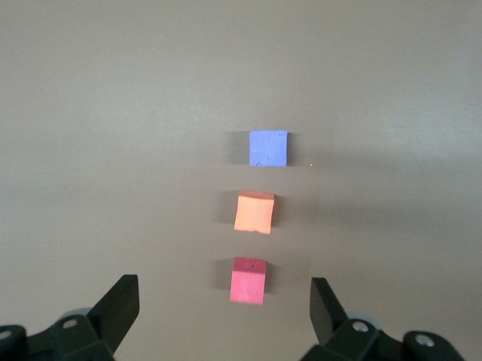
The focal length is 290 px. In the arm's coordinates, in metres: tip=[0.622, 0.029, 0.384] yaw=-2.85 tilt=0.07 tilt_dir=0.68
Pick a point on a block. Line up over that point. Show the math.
Block: at (254, 204)
Spot straight below the gripper: (251, 195)
Error right in the image ≈ 0.006 m
Error up in the image ≈ -0.014 m
Image right, in the arm's axes = (cos(yaw), sin(yaw)) = (cos(-2.85), sin(-2.85)) = (-0.958, -0.287)
Image up, in the arm's axes = (-sin(yaw), cos(yaw)) = (0.287, -0.958)
Move = error right * image right + error up * image up = 0.006 * (-0.958, -0.287) + (-0.014) * (0.287, -0.958) = (-0.010, 0.012) m
Target = tip + move = (0.622, 0.029) + (-0.010, 0.012) = (0.612, 0.041) m
Distance to move = sqrt((-0.010)^2 + 0.012^2) = 0.016 m
Already lined up (within 0.02 m)? 0.016 < 0.02, so yes
